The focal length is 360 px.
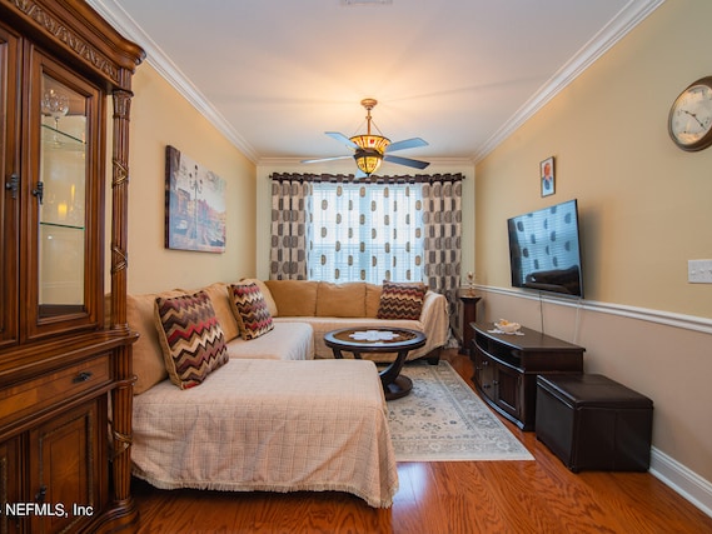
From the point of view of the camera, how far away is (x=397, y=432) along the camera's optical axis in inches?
96.0

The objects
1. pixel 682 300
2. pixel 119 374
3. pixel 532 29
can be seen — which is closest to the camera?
pixel 119 374

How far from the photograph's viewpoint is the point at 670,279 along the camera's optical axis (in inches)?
75.1

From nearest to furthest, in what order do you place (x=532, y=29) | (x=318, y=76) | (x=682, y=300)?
(x=682, y=300), (x=532, y=29), (x=318, y=76)

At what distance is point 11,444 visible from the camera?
1104mm

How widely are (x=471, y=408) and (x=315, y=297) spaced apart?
8.11 ft

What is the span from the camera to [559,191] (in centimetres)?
294

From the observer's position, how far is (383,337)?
10.5 feet

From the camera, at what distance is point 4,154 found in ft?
3.65

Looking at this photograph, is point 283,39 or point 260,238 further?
point 260,238

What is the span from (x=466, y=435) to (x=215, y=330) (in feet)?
5.82

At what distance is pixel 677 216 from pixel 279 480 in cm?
239

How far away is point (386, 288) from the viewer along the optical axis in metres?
4.58

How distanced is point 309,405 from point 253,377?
0.47 meters

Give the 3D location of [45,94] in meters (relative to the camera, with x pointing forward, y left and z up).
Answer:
(1.28, 1.11, 0.62)

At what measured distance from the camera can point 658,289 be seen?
6.48 ft

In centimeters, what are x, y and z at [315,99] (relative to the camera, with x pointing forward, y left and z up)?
(320, 36, 149)

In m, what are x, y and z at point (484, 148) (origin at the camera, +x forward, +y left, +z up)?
(4.48, -1.60, 1.48)

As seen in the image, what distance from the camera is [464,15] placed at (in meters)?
2.11

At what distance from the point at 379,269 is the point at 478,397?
2.39 metres

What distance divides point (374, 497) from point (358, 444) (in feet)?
0.74

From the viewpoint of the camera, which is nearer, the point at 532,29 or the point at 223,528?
the point at 223,528

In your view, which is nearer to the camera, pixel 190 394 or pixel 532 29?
pixel 190 394
